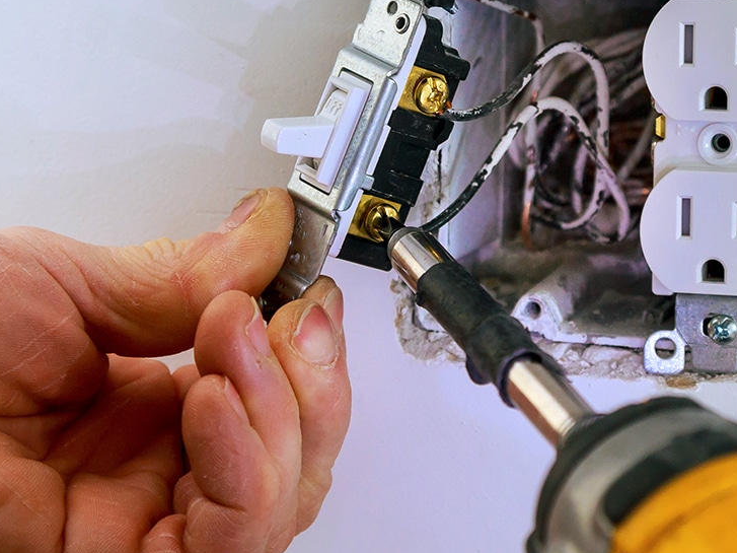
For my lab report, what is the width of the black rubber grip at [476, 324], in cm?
1.2 cm
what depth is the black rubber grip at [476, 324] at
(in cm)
27.1 cm
